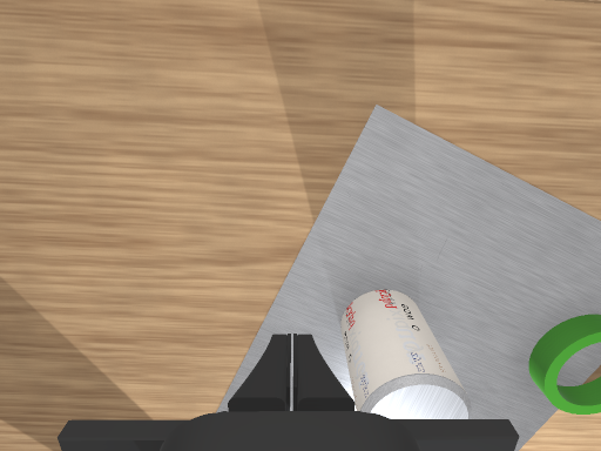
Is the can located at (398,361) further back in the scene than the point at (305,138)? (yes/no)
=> No
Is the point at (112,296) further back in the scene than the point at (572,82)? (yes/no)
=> Yes
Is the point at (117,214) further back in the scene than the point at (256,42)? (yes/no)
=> Yes
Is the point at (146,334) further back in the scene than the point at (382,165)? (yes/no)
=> Yes
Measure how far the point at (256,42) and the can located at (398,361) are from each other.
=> About 238 millimeters, straight-line.
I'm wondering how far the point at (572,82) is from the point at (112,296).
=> I get 410 millimeters.
